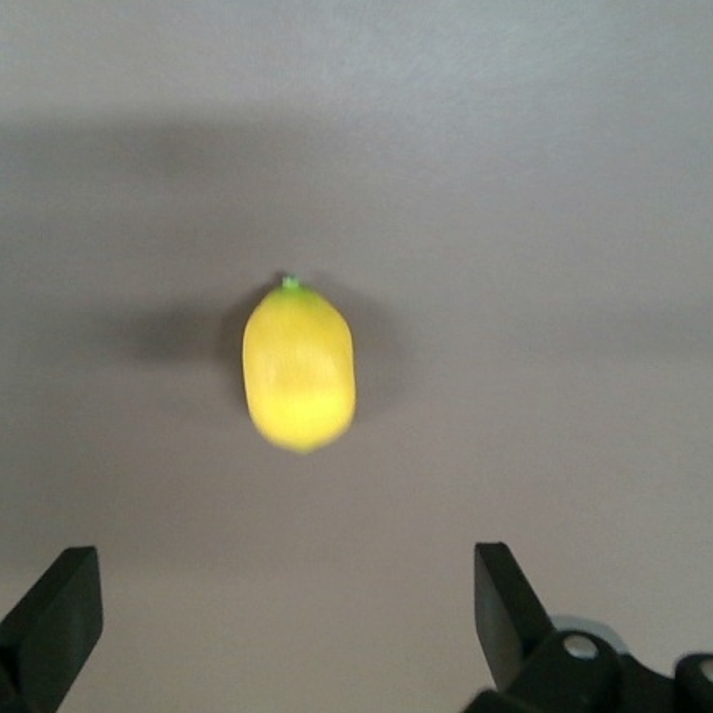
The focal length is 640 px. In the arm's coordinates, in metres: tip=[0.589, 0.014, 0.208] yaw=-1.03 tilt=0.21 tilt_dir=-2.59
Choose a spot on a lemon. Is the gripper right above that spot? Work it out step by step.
Lemon: pixel (299, 375)
Going straight down, the gripper lands at: (304, 335)
Offset right in the picture ≈ -0.002 m
Offset up in the picture ≈ -0.017 m
Picture right, in the arm's axes = (cos(yaw), sin(yaw)) = (cos(-1.03), sin(-1.03)) = (0.515, -0.857)
Picture up, in the arm's axes = (-sin(yaw), cos(yaw)) = (0.857, 0.515)
Move = offset right × picture right + offset up × picture up = -0.002 × (0.515, -0.857) + (-0.017) × (0.857, 0.515) = (-0.016, -0.007) m
Goal = tip + move = (0.589, 0.014) + (-0.016, -0.007) = (0.573, 0.007) m
Distance to move = √((-0.016)² + (-0.007)²) = 0.017 m
Lined up (within 0.02 m)? 0.017 < 0.02, so yes
